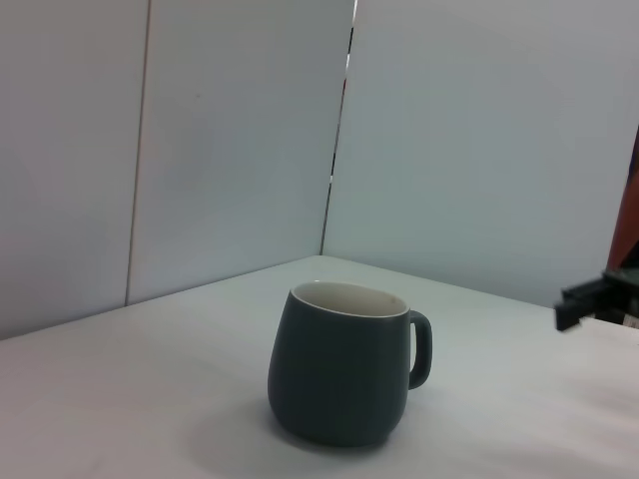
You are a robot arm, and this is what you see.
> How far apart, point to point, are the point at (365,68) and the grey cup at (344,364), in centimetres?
Around 62.4 cm.
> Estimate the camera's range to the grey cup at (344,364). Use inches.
Close to 14.2 in.
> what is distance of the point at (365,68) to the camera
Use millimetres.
Roughly 890 mm from the viewpoint.
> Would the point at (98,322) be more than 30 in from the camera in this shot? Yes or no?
No
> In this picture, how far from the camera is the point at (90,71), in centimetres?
Depth: 48.5 cm.
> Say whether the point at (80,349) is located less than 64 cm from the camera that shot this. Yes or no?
Yes
